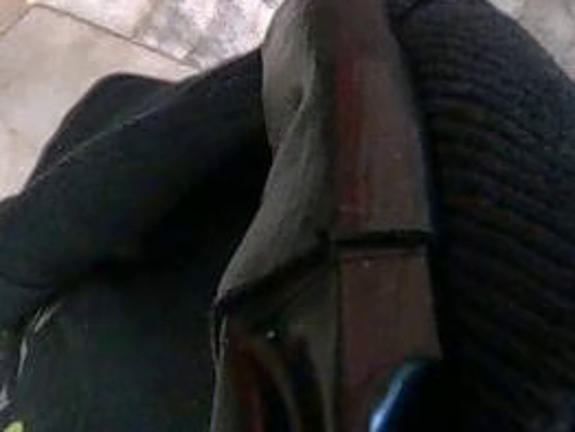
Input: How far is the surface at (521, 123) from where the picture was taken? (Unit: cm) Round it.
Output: 7 cm
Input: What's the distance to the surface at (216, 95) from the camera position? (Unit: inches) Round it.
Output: 5 in
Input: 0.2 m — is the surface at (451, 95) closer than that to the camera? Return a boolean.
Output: True
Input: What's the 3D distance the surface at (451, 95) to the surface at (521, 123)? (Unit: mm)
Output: 7 mm
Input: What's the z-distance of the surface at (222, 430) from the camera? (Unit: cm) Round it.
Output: 7 cm
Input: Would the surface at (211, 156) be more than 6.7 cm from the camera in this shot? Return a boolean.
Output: True
